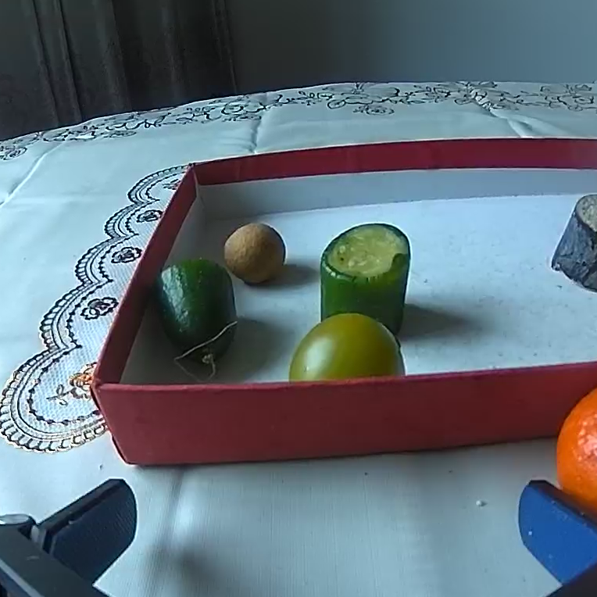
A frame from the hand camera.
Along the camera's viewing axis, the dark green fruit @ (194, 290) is 20.5 centimeters out.
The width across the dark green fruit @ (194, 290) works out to 2.8 centimeters.
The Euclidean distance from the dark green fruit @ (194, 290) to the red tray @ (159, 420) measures 6.0 centimeters.
